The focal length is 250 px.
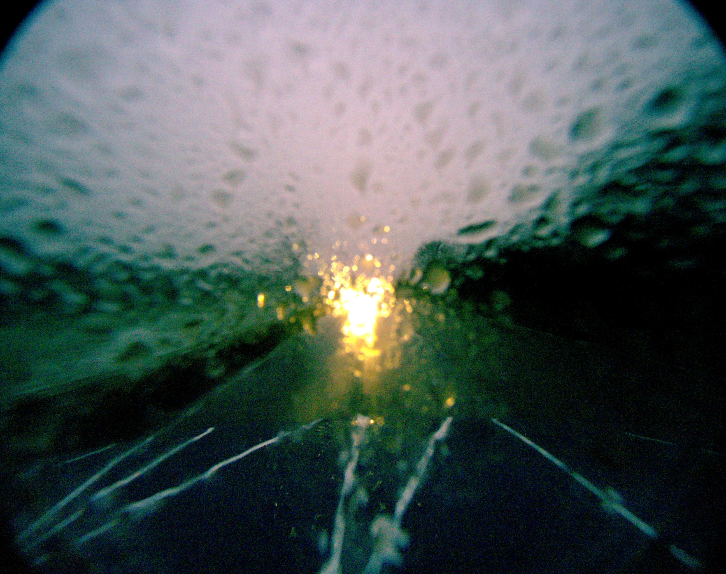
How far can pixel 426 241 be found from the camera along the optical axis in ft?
187

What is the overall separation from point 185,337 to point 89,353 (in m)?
6.31

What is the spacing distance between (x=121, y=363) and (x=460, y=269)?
2785 centimetres

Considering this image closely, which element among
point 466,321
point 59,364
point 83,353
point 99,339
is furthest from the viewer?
point 99,339

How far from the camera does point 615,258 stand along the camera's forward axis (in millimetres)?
10842

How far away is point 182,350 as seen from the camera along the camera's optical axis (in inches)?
705

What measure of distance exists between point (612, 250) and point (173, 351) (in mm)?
26038

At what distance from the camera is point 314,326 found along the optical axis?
37.5 feet

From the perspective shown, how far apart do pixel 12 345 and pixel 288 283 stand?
24583 millimetres

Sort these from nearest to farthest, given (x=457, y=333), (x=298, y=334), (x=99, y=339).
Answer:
1. (x=457, y=333)
2. (x=298, y=334)
3. (x=99, y=339)

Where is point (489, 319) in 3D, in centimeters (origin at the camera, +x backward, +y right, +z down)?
(-1193, 586, 141)

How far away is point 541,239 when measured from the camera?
48.9ft

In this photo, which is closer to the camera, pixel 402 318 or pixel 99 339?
pixel 402 318

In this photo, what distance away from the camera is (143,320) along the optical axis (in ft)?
124

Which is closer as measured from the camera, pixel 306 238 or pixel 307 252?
pixel 306 238

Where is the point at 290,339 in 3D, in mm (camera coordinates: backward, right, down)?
(-8661, -2517, 1686)

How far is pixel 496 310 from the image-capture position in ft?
53.0

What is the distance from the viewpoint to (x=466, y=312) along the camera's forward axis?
1516cm

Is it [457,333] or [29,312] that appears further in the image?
[29,312]

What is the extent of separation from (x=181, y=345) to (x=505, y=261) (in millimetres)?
25456

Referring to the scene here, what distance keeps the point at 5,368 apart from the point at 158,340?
8107 millimetres

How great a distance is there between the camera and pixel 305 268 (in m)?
21.2

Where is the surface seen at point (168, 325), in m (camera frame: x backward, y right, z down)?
(-32.36, -24.85, 4.56)
